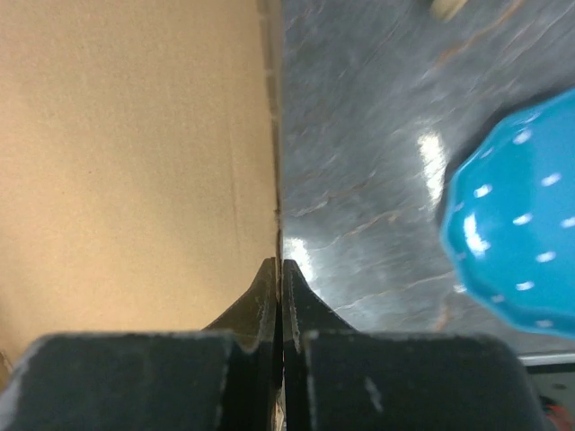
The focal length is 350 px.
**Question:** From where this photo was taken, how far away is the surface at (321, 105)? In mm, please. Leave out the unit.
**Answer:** 313

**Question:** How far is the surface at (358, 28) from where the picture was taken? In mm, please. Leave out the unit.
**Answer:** 288

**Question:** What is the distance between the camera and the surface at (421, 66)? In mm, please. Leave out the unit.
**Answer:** 283

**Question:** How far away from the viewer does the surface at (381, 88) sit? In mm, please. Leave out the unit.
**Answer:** 295

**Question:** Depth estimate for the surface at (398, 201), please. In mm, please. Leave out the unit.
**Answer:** 317

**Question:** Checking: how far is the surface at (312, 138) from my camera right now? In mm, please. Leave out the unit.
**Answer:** 323

